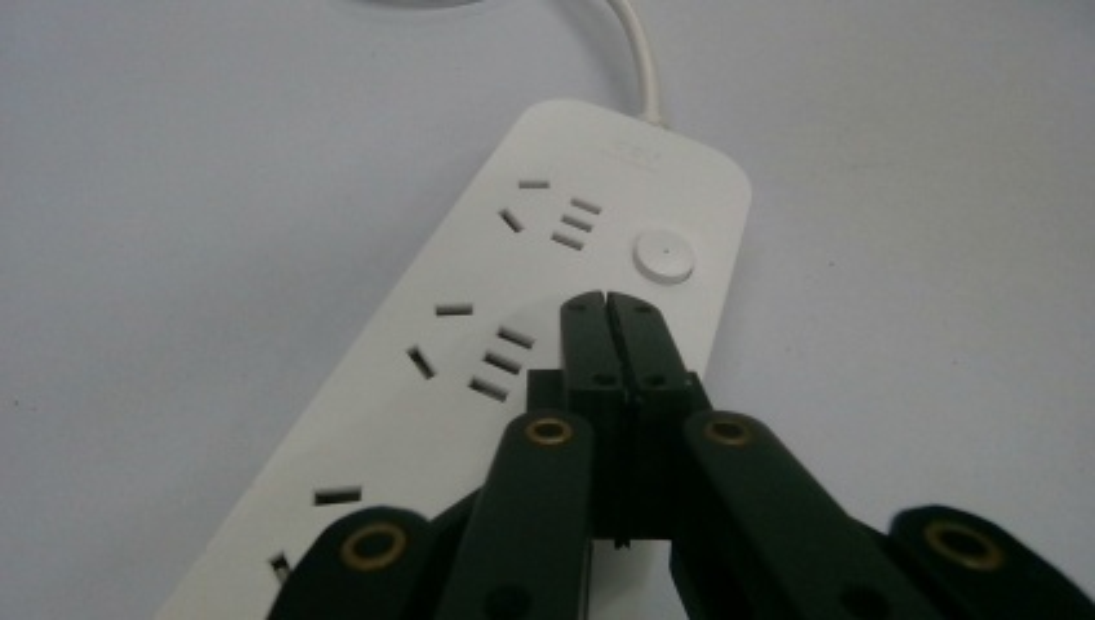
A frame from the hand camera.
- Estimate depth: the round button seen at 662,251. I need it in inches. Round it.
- about 5 in
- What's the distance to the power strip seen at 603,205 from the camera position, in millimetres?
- about 138 mm
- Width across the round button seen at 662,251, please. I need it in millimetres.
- about 14 mm
